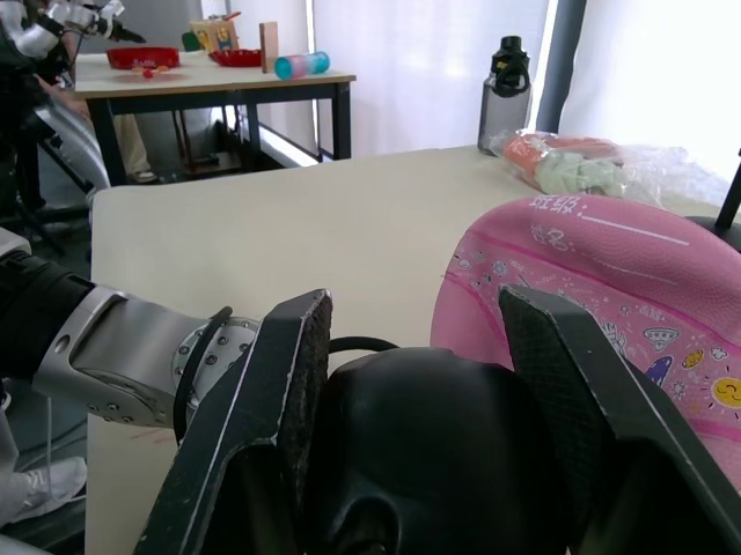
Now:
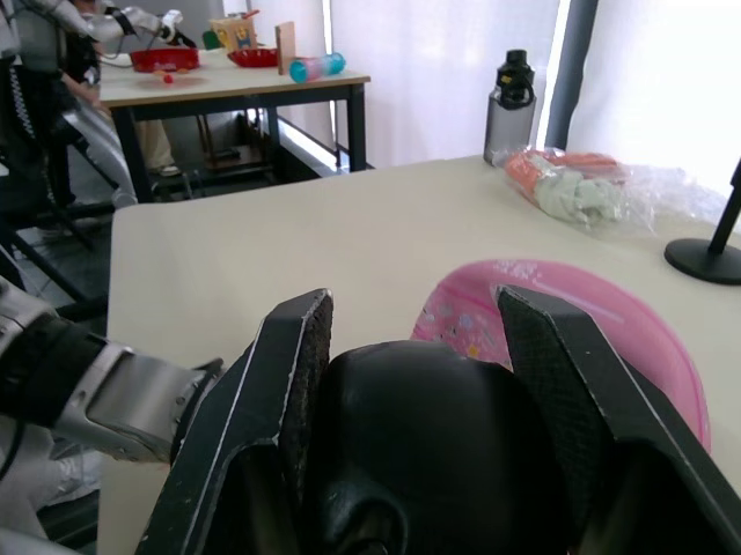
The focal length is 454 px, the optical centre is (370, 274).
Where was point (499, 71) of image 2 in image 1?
[494, 57]
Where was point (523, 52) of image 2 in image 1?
[519, 38]
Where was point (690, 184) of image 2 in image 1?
[691, 164]
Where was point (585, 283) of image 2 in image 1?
[640, 213]
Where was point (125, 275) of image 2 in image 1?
[106, 253]
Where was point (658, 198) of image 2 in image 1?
[663, 174]
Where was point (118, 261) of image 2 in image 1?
[98, 240]
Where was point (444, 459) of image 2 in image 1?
on the gripper
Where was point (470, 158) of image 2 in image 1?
[464, 148]
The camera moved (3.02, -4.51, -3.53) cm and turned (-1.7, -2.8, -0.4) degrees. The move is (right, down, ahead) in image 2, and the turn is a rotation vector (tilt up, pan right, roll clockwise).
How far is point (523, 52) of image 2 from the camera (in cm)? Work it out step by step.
In image 1: (519, 38)
Lens distortion: small
Corrected for the turn = (519, 38) rotated by (1.7, 2.8, 0.4) degrees = (548, 17)
Parallax in y = 17 - 52 = -35 px
Pixels from centre = 17 - 274 = -257 px
Depth = (focal length * move down - pixels from centre * move ahead) / parallax = (454 * (-4.51) - (-257) * (-3.53)) / (-35) = (-2047.54 - 907.21) / (-35) = -2954.75 / (-35) = 84.4 cm
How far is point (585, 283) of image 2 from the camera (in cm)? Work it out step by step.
In image 1: (640, 213)
Lens distortion: small
Corrected for the turn = (640, 213) rotated by (1.7, 2.8, 0.4) degrees = (673, 199)
Parallax in x = 673 - 585 = 88 px
Pixels from centre = 673 - 370 = 303 px
Depth = (focal length * move right - pixels from centre * move ahead) / parallax = (454 * 3.02 - 303 * (-3.53)) / 88 = (1371.08 - (-1069.59)) / 88 = 2440.67 / 88 = 27.7 cm
